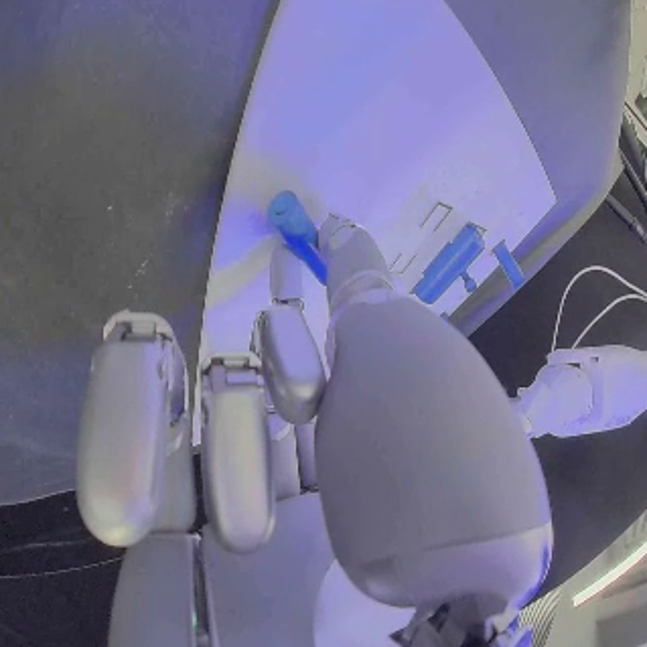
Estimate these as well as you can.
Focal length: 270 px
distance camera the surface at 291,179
11.0cm

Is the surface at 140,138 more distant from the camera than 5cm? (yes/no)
Yes

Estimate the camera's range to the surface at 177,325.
15.1cm

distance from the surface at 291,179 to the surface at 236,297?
6.6cm

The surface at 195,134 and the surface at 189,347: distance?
11.9cm

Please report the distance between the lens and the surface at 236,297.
15.1cm

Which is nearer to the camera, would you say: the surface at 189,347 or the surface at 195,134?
The surface at 195,134

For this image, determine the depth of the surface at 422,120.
11.1cm

